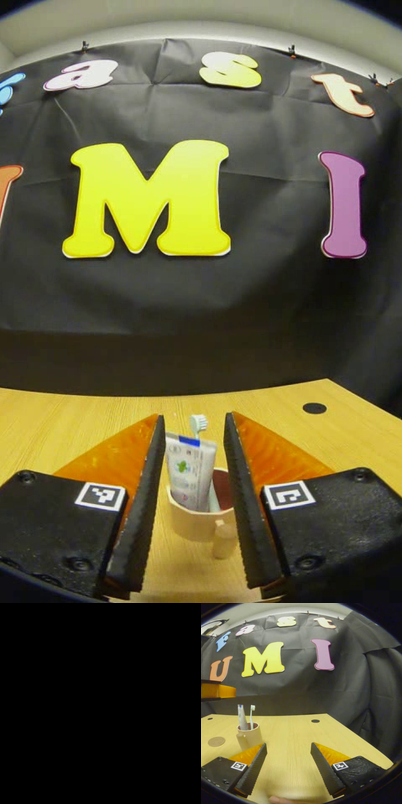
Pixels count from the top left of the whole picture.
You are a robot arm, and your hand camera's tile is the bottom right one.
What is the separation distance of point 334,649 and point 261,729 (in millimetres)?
766

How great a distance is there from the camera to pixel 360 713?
2.047 ft

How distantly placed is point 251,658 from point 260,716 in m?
0.519

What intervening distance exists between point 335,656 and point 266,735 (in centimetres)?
71.3

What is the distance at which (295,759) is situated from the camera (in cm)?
21.0

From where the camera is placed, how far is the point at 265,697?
1.926 feet

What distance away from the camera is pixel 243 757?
74 millimetres

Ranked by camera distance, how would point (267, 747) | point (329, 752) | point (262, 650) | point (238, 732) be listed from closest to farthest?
point (329, 752) → point (238, 732) → point (267, 747) → point (262, 650)

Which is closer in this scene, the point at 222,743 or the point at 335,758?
the point at 335,758

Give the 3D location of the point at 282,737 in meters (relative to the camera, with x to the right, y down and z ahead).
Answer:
(-0.073, 0.160, 0.338)

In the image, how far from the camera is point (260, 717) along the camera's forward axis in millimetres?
599

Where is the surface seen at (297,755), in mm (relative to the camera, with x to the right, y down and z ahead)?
(-6, 180, 234)

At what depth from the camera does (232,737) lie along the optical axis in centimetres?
27.3

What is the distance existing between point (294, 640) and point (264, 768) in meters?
0.831

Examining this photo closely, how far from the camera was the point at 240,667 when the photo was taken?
0.526 meters

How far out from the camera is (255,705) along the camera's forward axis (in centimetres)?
59.3

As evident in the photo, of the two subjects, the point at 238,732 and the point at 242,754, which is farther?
the point at 238,732
